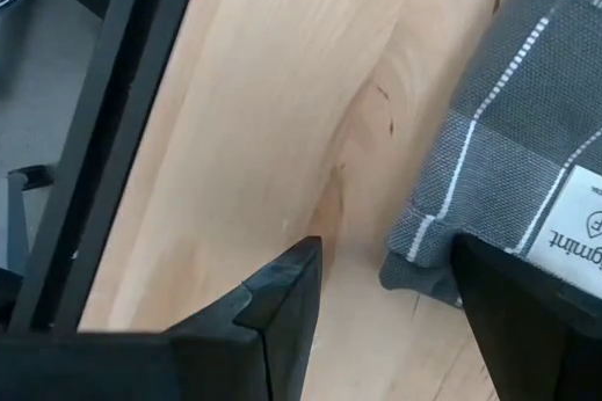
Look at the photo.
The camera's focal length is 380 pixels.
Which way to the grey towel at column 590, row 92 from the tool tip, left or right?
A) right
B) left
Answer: A)
